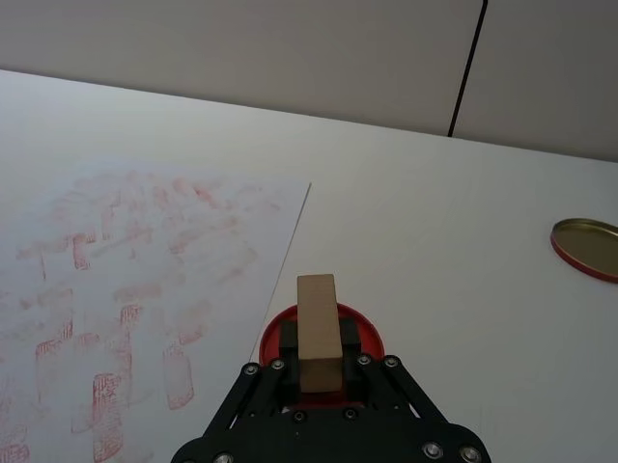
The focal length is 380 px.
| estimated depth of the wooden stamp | 0.162 m |
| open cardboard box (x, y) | no open cardboard box in this image |
